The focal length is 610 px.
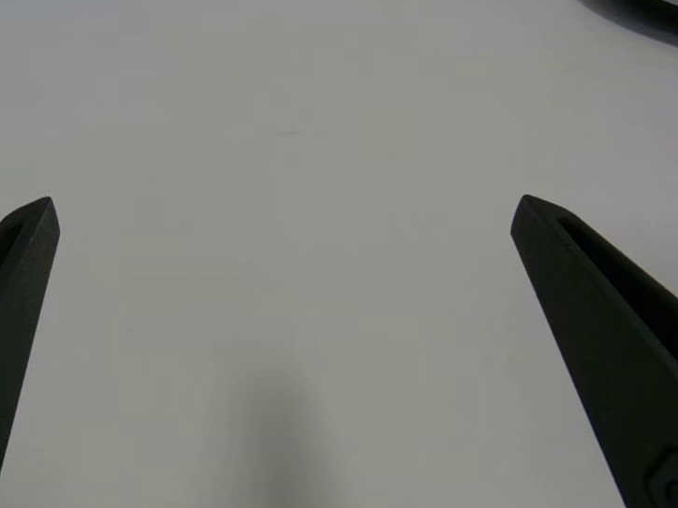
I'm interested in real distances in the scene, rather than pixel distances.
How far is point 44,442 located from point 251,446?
2.57 inches

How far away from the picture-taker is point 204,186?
0.911 feet

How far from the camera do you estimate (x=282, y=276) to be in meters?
0.24

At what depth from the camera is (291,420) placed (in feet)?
0.65

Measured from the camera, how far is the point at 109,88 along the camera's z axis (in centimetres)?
33.2

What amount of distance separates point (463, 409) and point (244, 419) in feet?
0.24

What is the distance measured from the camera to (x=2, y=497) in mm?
165

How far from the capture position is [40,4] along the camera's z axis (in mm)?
409

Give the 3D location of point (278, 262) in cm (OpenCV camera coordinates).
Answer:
(-2.6, 0.3, 24.9)

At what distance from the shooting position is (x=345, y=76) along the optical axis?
370 mm

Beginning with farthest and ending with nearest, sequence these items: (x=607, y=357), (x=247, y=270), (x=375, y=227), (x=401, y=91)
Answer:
(x=401, y=91)
(x=375, y=227)
(x=247, y=270)
(x=607, y=357)

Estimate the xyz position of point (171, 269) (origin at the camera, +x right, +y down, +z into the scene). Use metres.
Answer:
(-0.068, 0.006, 0.237)

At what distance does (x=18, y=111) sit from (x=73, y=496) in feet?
0.74

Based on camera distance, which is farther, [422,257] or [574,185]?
[574,185]

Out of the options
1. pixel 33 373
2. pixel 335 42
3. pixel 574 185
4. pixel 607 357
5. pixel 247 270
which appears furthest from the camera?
pixel 335 42

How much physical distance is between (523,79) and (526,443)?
25.4 cm

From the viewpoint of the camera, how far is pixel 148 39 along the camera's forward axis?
15.07 inches

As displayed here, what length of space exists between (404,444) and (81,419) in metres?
0.10

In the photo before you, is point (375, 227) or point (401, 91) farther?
point (401, 91)

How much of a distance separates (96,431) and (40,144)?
6.69 inches

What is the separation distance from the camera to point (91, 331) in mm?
211

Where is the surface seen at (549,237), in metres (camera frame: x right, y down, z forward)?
(0.037, -0.003, 0.114)
